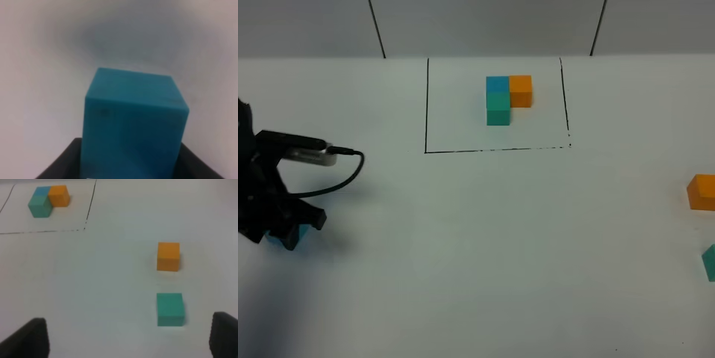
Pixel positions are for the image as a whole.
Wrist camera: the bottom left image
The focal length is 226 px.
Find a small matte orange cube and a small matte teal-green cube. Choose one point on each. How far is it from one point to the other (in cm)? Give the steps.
Small matte orange cube: at (168, 256), depth ≈ 41.4 cm
Small matte teal-green cube: at (170, 308), depth ≈ 35.0 cm
Difference in the image plane ≈ 8.5 cm
Depth difference = 41.4 − 35.0 = 6.4 cm
Straight-line distance = √(difference in the image plane² + depth difference²) = √(8.5² + 6.4²) = 10.6 cm
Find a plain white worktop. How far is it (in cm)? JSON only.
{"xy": [112, 276], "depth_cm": 43.9}
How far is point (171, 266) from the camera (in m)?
0.427
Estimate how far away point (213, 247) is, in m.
0.469
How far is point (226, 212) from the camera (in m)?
0.537
